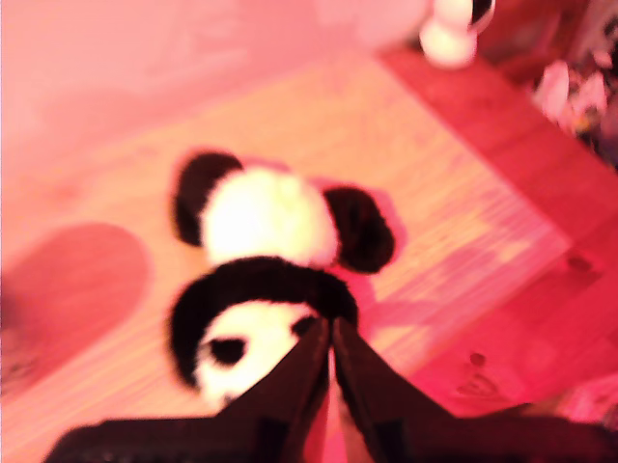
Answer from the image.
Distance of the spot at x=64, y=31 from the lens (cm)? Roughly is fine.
37 cm
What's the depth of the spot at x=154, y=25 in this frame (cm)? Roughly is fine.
41 cm
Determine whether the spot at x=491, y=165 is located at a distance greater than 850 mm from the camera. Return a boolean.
false
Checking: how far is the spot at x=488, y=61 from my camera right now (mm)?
727 mm
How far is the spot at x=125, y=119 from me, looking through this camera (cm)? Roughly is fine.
46 cm
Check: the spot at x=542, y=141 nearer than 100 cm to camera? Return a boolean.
true
